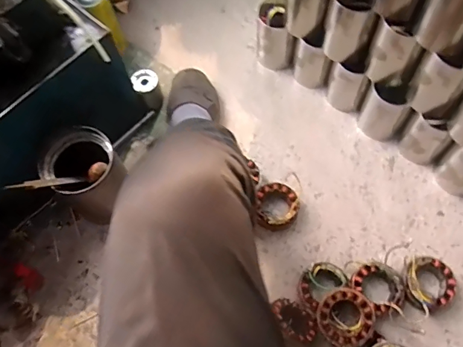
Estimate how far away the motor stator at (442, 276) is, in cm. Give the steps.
Opposite edges: (429, 256), (429, 312)
True size ~ 9.7 cm
Size in pixels = 312 - 256 = 56 px
Focal length ~ 440 px
Distance = focal length * true size / size in pixels = 440 * 9.7 / 56 = 76.2 cm
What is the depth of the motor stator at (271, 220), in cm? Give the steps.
Opposite edges: (277, 182), (277, 230)
True size ~ 9.1 cm
Size in pixels = 230 - 182 = 48 px
Distance = focal length * true size / size in pixels = 440 * 9.1 / 48 = 83.4 cm
